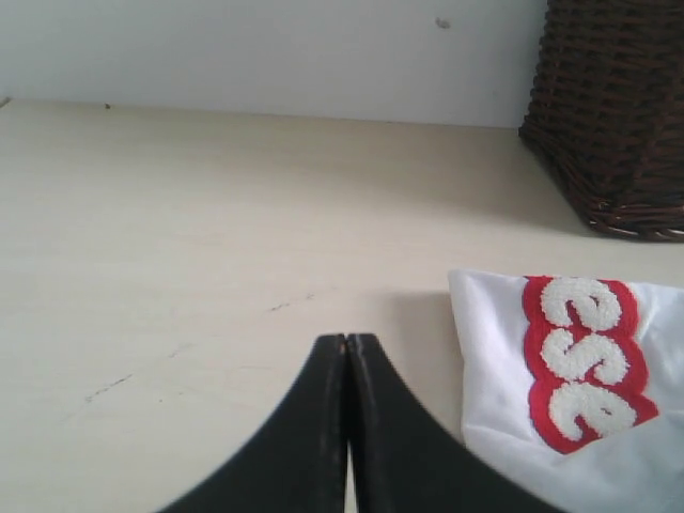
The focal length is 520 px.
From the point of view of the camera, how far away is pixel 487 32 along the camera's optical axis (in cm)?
63.1

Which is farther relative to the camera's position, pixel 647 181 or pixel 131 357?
pixel 647 181

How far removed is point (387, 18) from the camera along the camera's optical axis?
24.50 inches

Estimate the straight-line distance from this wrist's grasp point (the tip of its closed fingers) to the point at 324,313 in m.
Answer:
0.266

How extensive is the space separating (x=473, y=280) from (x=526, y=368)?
2.80 inches

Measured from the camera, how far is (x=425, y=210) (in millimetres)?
514

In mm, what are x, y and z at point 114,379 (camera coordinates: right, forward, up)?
(-138, 324, -90)

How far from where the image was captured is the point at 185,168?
0.555m

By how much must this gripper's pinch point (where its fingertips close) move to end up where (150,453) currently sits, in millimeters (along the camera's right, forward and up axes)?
(-104, 166, -87)

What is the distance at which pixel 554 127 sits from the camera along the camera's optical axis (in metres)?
0.580

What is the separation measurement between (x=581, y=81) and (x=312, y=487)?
538mm

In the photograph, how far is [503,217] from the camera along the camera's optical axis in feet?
1.679

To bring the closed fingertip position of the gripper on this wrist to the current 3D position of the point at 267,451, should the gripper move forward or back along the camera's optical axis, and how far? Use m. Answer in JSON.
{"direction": "back", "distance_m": 0.048}

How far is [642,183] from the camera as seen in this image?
1.500 ft

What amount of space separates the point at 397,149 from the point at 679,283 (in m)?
0.317

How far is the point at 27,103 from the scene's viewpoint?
0.665 m

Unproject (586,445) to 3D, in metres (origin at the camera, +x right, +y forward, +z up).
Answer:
(0.132, 0.286, -0.114)

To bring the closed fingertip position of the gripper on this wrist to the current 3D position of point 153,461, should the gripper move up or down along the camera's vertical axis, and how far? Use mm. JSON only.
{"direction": "down", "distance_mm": 90}

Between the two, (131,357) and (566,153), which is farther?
(566,153)

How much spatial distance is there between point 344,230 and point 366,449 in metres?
0.405

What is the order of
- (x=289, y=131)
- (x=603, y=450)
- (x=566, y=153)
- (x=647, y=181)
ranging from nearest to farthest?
(x=603, y=450) → (x=647, y=181) → (x=566, y=153) → (x=289, y=131)

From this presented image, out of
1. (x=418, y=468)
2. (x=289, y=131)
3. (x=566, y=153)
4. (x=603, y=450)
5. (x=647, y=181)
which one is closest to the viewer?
(x=418, y=468)

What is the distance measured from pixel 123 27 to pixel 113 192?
24.6 centimetres

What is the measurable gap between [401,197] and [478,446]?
0.284 meters

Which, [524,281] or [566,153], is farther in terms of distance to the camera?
[566,153]

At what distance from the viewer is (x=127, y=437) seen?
29.3 cm

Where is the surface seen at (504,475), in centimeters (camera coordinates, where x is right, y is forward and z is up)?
(8.7, 28.1, -12.8)
